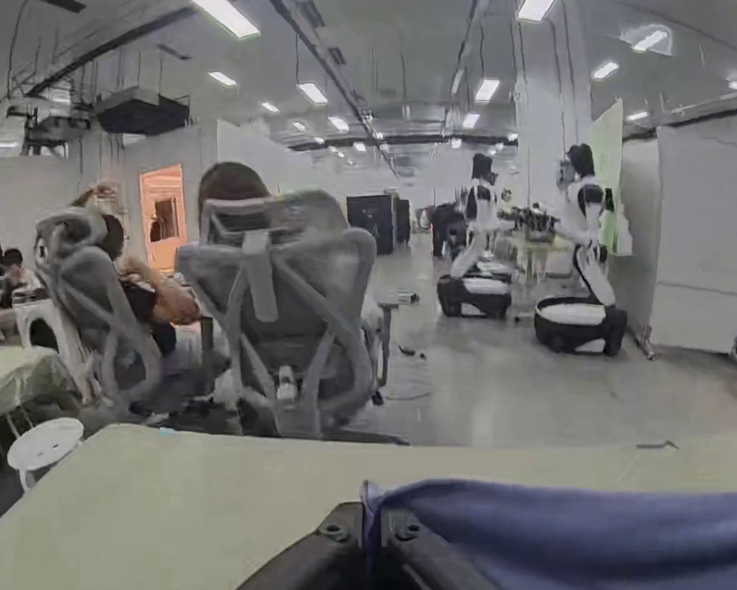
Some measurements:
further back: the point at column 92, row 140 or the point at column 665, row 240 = The point at column 92, row 140
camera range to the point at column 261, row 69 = 19 feet
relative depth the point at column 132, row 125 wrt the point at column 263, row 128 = -5 feet
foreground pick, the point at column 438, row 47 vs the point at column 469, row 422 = The point at column 469, row 422
